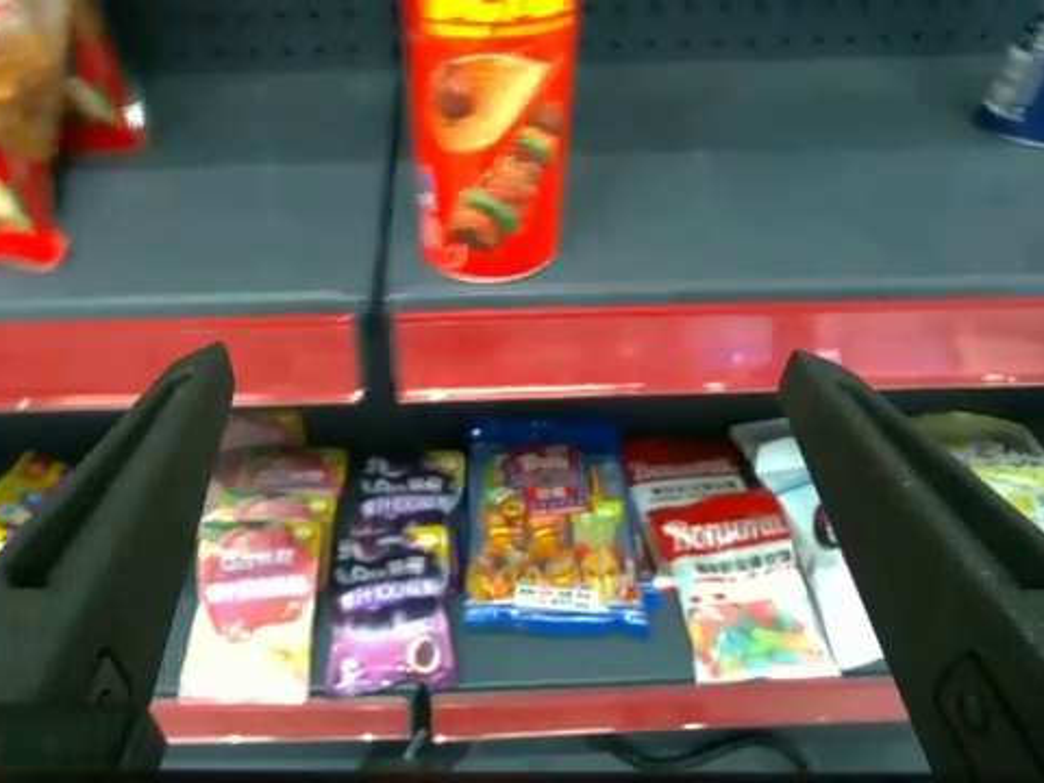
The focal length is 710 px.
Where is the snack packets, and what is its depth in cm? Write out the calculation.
Pixel: (557, 533)
Endpoints: (471, 525), (639, 532)
Size in pixels = sqrt((639 - 471)^2 + (532 - 525)^2) = 168 px
Physical size ≈ 16.2 cm
Depth = focal length * physical size / size in pixels = 710 * 16.2 / 168 = 68.5 cm
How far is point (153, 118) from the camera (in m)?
0.476
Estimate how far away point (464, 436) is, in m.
0.786
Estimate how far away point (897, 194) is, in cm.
38.1
